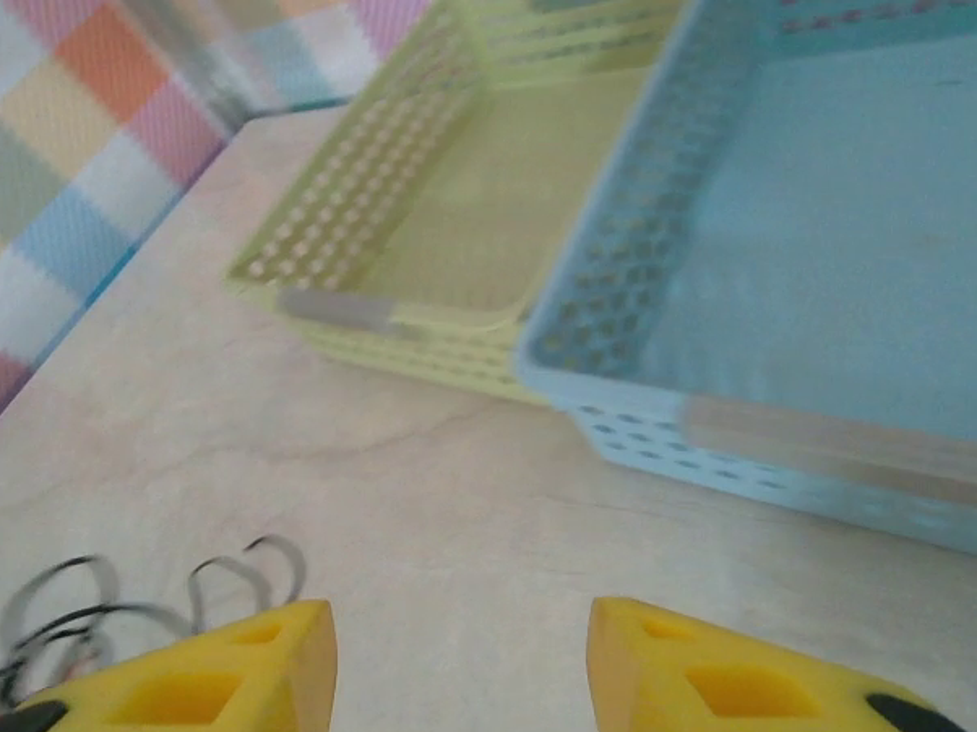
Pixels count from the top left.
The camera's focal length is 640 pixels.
The yellow-green basket at <409, 252> stays put; if you carried the blue basket at <766, 268> there, would you move it right or left across the image?
(A) right
(B) left
(B)
Tell me: is the yellow-green basket at <409, 252> closer to or farther from the camera than the blue basket at <766, 268>?
(A) farther
(B) closer
(A)
